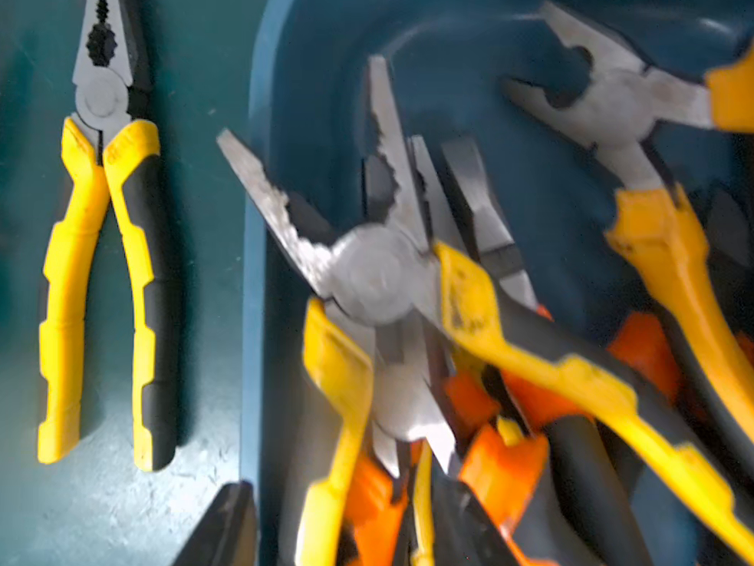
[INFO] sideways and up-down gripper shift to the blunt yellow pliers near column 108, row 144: left: 3 in and up: 1 in
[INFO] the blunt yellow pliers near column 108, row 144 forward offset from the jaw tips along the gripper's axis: 5 in
